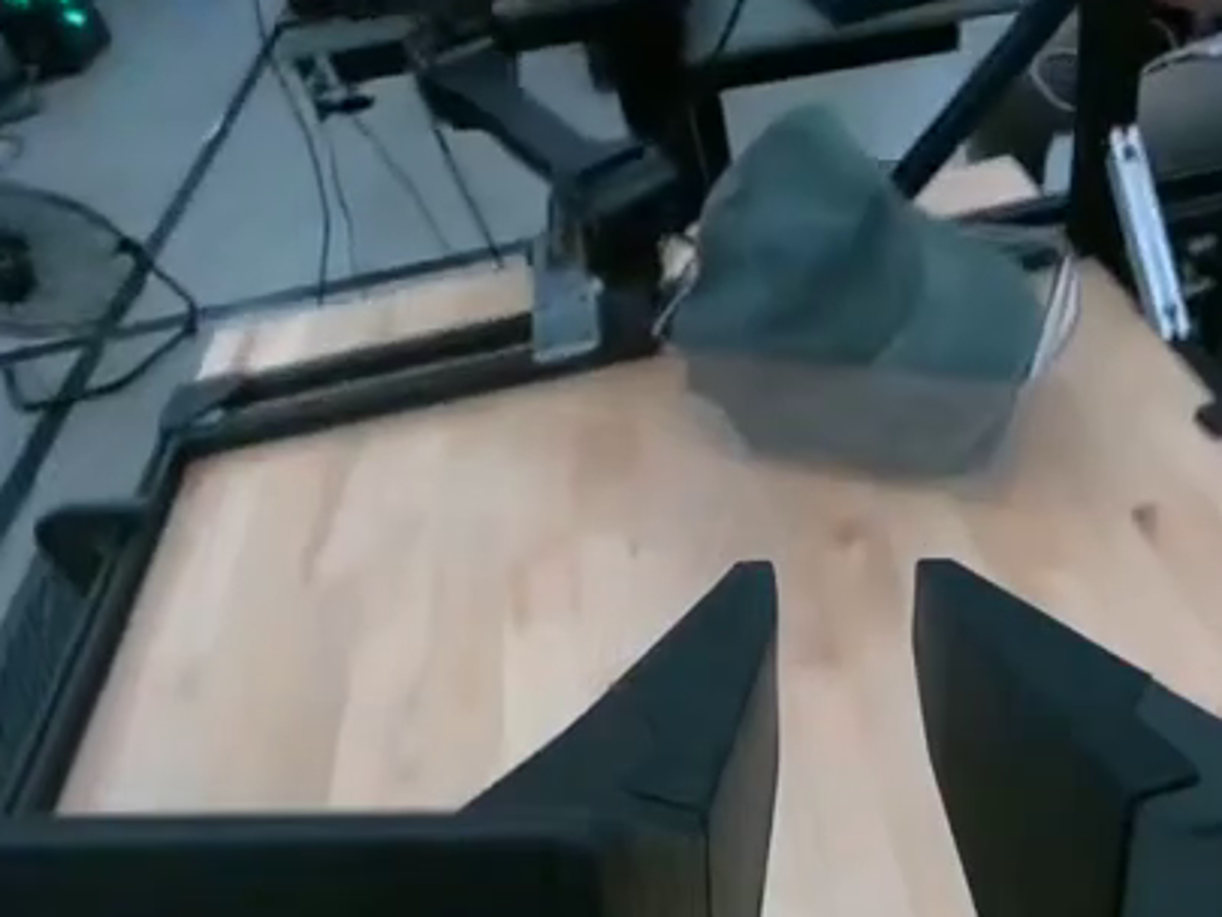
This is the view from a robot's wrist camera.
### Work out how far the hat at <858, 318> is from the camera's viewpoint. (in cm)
Approx. 55.7 centimetres.

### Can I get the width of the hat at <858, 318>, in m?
Approx. 0.222 metres.

